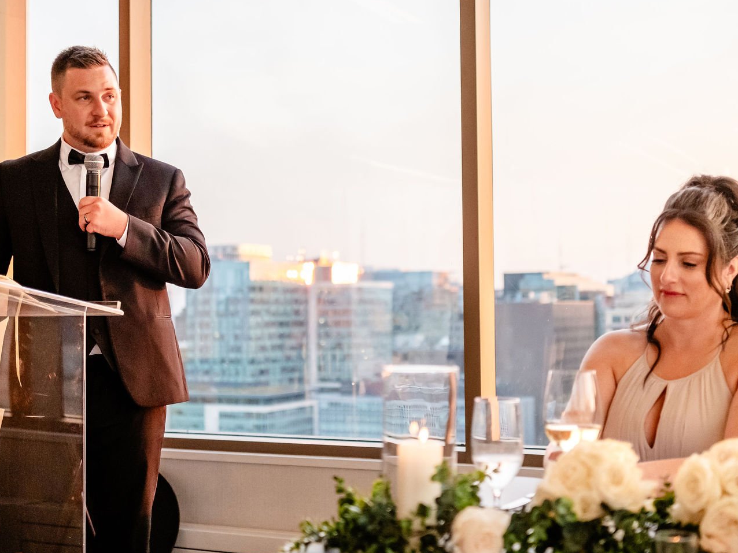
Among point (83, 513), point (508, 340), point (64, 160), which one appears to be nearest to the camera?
point (83, 513)

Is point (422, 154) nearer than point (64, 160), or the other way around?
point (64, 160)

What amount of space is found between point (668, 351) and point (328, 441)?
5.76 ft

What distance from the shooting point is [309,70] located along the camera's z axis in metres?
3.83

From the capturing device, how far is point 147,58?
13.4 feet

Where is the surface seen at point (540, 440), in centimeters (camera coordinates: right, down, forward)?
(58, 56, 334)

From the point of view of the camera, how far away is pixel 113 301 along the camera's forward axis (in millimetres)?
2480

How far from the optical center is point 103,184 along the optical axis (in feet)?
9.20

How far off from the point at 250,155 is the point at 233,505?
1.38m

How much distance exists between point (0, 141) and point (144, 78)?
0.64 metres

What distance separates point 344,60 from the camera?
377cm

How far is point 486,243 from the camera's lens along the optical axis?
3.43m

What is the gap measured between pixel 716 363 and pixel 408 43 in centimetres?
195

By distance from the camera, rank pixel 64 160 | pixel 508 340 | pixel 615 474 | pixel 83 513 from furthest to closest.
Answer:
pixel 508 340, pixel 64 160, pixel 83 513, pixel 615 474

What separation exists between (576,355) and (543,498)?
2.28 metres

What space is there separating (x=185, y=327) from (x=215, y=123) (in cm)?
86

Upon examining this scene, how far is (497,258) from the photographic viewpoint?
3.48m

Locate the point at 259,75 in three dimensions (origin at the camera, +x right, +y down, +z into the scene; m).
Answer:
(-0.44, -0.81, 3.93)

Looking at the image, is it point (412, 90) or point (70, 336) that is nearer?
point (70, 336)

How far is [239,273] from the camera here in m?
4.01

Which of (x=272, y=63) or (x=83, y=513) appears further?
(x=272, y=63)

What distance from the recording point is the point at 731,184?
2286 millimetres

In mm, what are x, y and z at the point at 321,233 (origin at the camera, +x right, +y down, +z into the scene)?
(-187, -168, 3842)
